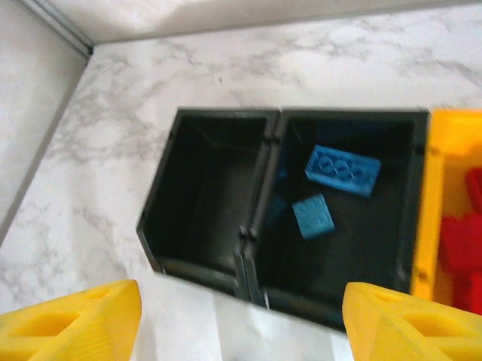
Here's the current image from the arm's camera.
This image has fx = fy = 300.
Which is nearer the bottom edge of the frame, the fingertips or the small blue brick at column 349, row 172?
The fingertips
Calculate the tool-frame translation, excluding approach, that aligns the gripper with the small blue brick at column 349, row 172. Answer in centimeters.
10.2 cm to the right; 3.9 cm down
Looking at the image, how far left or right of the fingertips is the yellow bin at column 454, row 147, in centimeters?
17.5 cm to the right
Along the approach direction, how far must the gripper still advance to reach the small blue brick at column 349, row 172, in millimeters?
Roughly 197 mm
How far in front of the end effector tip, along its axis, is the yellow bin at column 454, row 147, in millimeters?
Roughly 166 mm
